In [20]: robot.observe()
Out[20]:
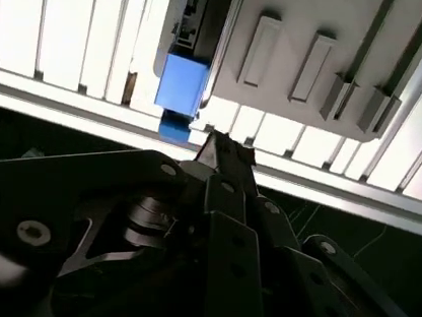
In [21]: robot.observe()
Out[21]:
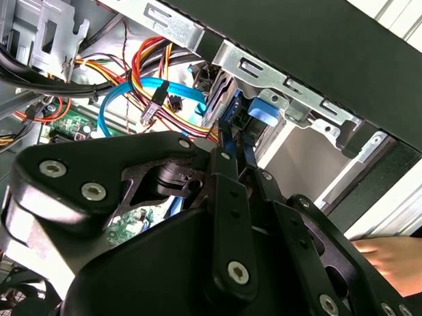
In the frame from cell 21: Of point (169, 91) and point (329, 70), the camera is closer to point (329, 70).
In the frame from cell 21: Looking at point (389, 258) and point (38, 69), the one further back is point (389, 258).
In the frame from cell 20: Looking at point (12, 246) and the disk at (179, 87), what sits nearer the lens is point (12, 246).
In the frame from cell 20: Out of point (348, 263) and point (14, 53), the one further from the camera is point (14, 53).
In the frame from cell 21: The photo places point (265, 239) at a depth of 9.0 cm.
